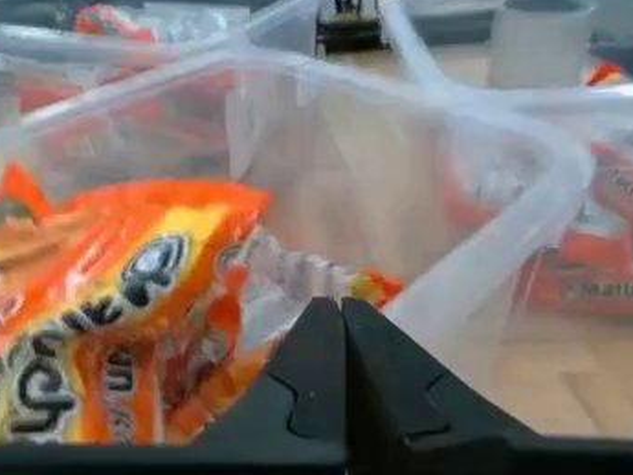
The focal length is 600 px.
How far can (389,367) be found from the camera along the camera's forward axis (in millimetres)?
79

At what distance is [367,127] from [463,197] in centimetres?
5.2

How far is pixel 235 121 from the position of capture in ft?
1.049

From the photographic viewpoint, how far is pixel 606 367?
0.323 metres

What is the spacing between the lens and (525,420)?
0.975 feet

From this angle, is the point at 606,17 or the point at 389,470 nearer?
the point at 389,470

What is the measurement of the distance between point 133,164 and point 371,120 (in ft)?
0.379

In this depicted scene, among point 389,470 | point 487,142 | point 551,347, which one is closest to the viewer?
point 389,470

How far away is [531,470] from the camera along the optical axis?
41 millimetres

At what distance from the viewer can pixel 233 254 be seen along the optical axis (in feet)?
0.607

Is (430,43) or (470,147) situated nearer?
(470,147)

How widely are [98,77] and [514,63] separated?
26.1cm

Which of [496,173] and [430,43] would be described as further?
[430,43]

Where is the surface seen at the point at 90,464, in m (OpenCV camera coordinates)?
(-0.013, 0.013, 0.035)

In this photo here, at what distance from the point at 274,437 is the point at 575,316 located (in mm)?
318

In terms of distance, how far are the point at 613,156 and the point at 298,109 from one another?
0.466ft

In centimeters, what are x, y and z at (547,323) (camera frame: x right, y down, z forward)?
(12.7, 4.8, 34.4)

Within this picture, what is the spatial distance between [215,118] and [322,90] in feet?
0.216

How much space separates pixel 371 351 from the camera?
3.32 inches

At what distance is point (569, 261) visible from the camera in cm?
31.5

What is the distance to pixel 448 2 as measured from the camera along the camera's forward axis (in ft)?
1.294

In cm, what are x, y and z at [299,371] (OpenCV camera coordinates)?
(-0.2, 1.7, 7.7)

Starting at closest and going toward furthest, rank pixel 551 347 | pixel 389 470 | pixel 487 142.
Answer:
1. pixel 389 470
2. pixel 487 142
3. pixel 551 347
